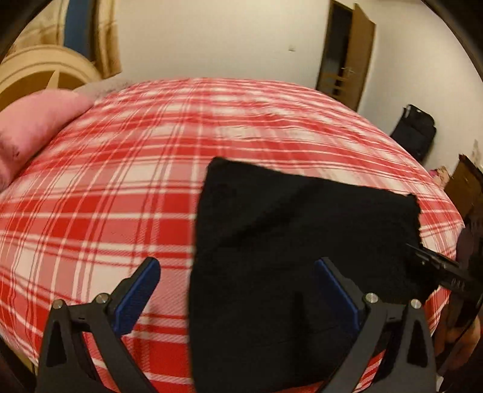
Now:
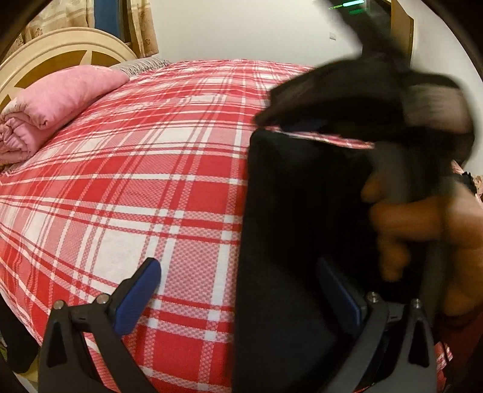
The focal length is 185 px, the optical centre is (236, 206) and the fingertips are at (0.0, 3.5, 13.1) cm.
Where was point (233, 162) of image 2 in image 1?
[192, 198]
